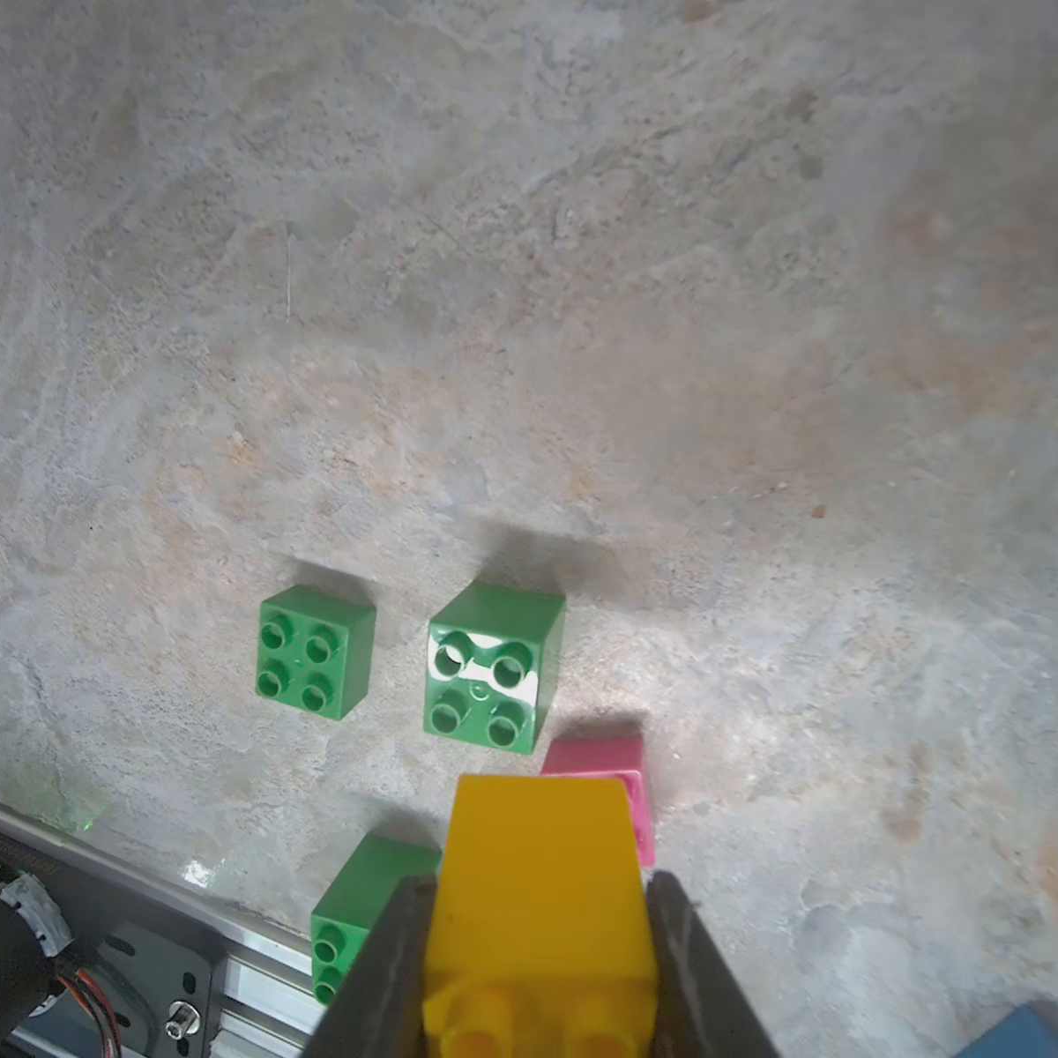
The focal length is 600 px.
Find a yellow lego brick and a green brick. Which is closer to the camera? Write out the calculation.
Yellow lego brick: at (537, 960), depth: about 7.2 cm
Green brick: at (314, 629), depth: about 19.4 cm
Comparison: 7.2 < 19.4
Closer to the camera: yellow lego brick
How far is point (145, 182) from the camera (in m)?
0.20
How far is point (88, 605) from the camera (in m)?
0.24
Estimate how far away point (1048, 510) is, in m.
0.16
